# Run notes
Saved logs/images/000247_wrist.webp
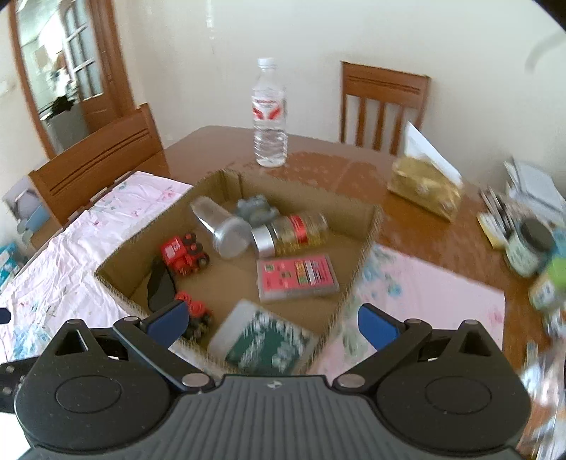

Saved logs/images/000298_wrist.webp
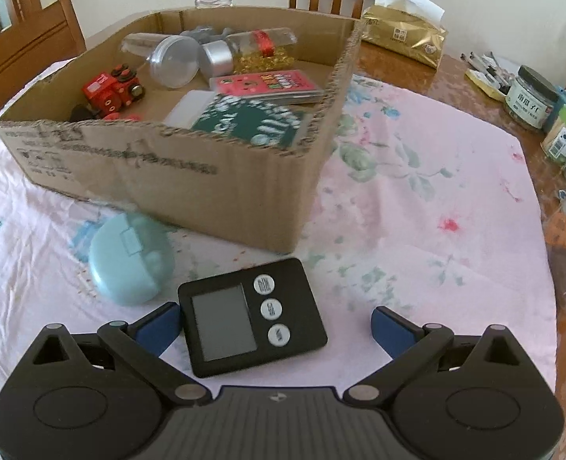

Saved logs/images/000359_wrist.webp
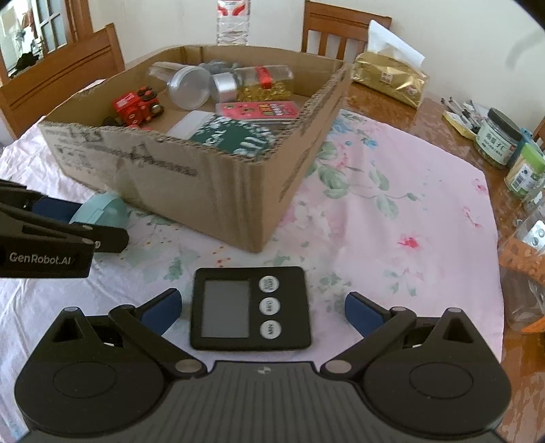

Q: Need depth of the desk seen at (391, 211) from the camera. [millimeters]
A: ~194 mm
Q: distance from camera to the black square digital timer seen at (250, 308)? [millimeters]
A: ~139 mm
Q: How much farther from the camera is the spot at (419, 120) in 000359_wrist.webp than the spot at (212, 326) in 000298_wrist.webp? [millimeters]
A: 180 mm
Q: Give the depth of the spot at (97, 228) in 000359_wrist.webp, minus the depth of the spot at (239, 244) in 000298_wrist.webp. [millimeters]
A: -42 mm
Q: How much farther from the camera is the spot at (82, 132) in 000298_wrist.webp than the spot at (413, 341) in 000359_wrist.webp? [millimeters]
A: 39 mm
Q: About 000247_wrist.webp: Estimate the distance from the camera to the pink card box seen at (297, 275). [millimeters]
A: ~293 mm
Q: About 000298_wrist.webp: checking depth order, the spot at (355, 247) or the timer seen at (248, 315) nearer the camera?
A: the timer seen at (248, 315)
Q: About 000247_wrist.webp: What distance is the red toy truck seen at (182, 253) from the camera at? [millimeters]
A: ~304 mm
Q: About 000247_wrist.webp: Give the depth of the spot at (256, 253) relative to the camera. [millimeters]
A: ~320 mm
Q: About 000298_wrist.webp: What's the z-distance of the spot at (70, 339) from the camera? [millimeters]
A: ~65 mm
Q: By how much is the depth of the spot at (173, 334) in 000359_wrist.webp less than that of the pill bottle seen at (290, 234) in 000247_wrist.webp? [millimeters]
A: 172 mm
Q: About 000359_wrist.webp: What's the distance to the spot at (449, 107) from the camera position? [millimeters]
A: ~373 mm
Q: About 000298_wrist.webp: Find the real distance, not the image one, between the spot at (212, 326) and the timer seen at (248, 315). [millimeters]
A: ~18 mm
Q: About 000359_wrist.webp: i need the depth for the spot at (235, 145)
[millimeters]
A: ~147 mm
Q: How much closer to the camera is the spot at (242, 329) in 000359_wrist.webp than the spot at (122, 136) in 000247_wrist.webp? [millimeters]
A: 446 mm
